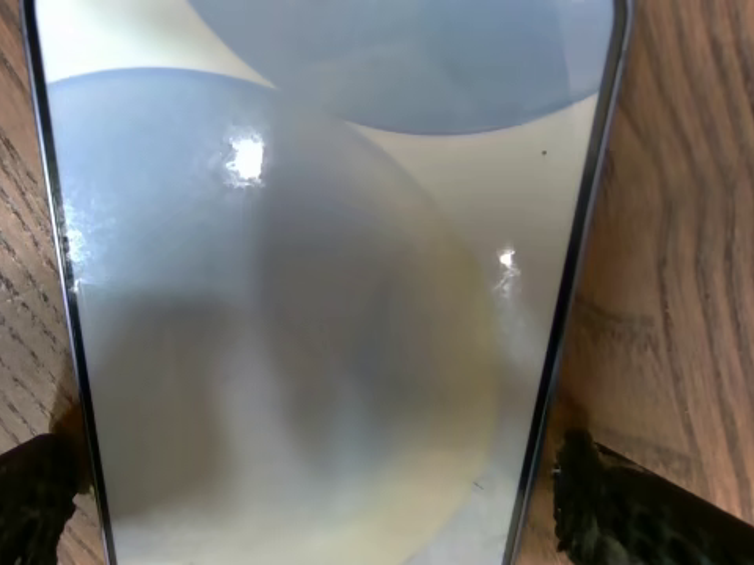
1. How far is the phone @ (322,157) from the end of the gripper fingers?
The distance from the fingertips to the phone @ (322,157) is 2.2 in.
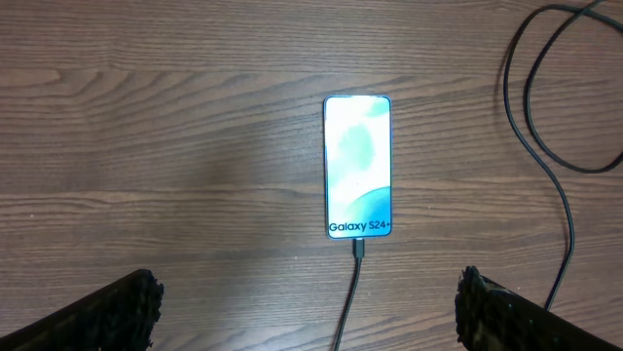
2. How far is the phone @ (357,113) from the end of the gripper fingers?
The distance from the fingertips to the phone @ (357,113) is 10.8 in.
